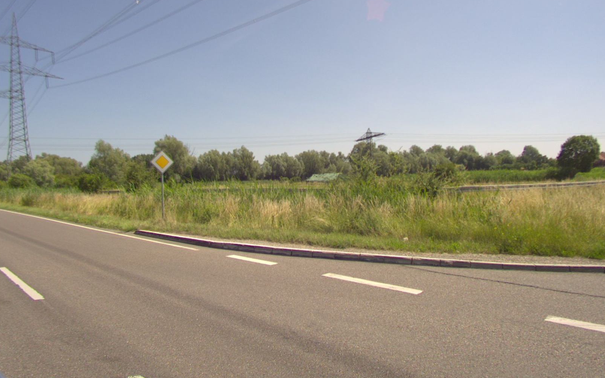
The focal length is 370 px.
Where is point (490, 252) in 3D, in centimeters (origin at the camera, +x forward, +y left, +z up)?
(772, -376, -124)

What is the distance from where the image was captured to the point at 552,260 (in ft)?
23.1

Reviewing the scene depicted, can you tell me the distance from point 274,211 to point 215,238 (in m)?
2.54

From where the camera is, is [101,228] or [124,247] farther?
[101,228]

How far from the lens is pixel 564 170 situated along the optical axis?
66528mm

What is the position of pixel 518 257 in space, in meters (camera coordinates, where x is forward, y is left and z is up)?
(7.31, -4.06, -1.26)

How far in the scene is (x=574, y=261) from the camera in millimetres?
6868

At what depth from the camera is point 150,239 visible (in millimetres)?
11257

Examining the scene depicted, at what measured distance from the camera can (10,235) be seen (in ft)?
40.3

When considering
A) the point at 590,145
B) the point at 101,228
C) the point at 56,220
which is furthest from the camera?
the point at 590,145

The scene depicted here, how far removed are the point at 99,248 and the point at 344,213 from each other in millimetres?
6674

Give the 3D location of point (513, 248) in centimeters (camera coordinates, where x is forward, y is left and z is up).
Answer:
(766, -417, -114)

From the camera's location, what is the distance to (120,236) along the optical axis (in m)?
12.1

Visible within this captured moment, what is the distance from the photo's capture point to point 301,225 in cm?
1092

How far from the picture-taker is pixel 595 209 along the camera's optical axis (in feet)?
31.6

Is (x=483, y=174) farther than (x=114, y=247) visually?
Yes

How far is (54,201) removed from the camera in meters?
26.6

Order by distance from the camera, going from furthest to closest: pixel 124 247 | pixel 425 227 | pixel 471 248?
pixel 124 247 → pixel 425 227 → pixel 471 248

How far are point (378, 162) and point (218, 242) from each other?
1279 cm

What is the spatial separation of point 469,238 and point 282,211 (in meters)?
6.00

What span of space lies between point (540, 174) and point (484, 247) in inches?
2790

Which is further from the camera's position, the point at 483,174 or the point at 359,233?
the point at 483,174

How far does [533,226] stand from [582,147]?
7177 centimetres
